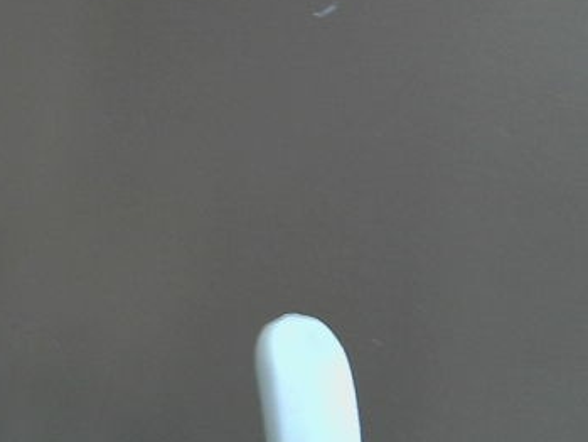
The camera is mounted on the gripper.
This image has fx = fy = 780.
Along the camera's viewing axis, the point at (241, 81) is 34.7 centimetres out.
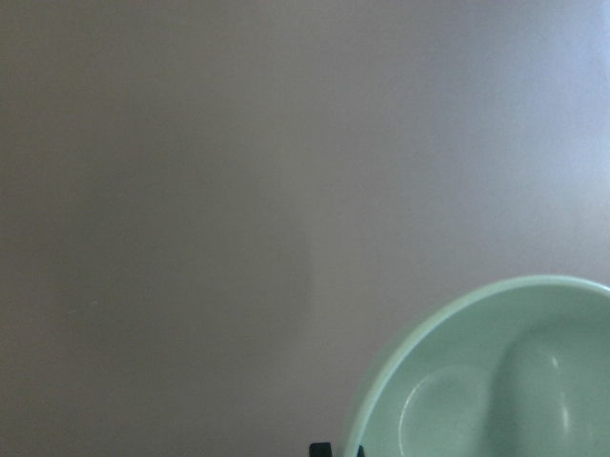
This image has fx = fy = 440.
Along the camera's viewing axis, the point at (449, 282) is 30.6 centimetres out.
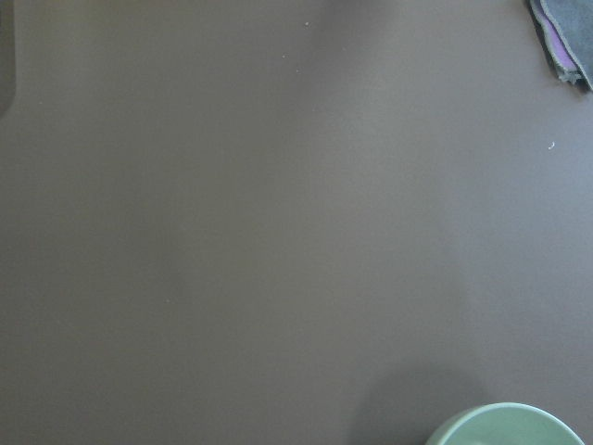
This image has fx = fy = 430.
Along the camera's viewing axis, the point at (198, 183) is 35.4 centimetres out.
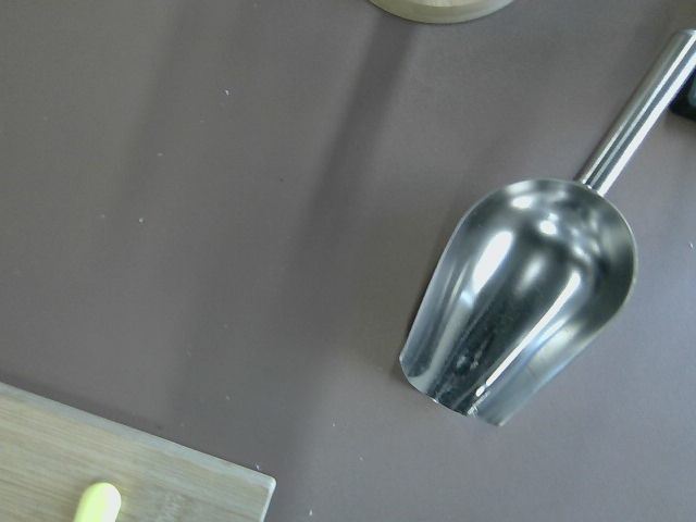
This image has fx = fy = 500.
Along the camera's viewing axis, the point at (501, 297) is 28.3 centimetres out.
